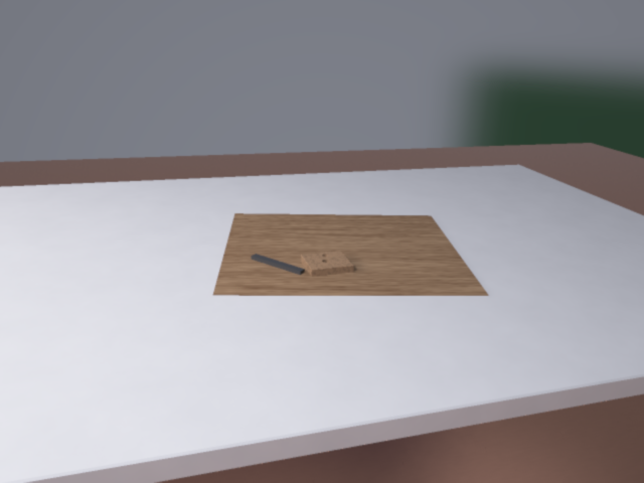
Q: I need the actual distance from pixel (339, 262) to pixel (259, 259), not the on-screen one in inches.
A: Roughly 4.9 inches
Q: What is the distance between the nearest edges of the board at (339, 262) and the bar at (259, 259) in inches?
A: Roughly 0.2 inches
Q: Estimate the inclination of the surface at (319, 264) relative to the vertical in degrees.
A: Roughly 87°
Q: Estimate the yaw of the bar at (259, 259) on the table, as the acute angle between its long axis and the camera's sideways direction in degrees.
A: Roughly 34°
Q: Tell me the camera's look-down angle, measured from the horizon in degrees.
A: Roughly 22°
